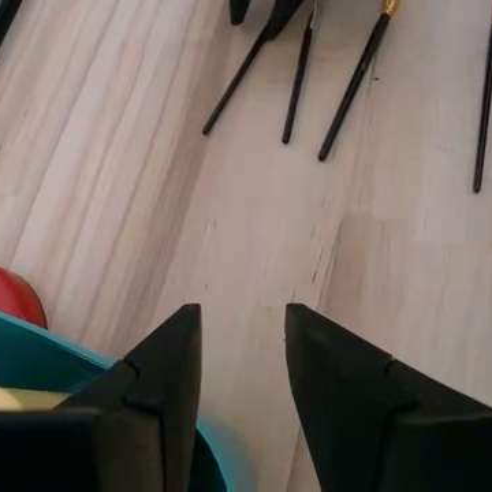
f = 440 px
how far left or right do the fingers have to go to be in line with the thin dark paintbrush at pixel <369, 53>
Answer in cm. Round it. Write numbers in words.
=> right: eleven centimetres
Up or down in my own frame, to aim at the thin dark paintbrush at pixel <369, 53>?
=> up
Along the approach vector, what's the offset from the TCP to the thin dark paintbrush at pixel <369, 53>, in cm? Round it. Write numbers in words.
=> twenty-six centimetres
